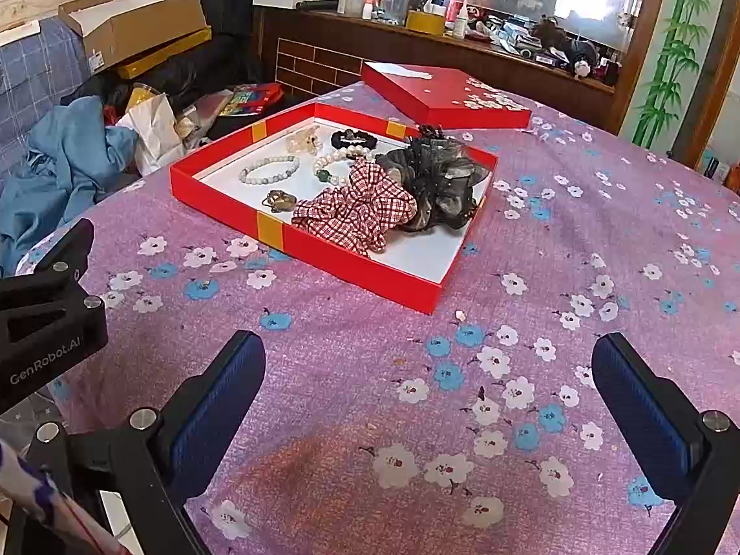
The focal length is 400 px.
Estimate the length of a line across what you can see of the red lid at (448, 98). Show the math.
Real size ≈ 27.6 cm
Opposite edges: (374, 92), (524, 105)
Apparent size = √((524 − 374)² + (105 − 92)²) = 151 px
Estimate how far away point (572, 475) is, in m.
0.182
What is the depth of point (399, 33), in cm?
101.3
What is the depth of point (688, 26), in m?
0.857
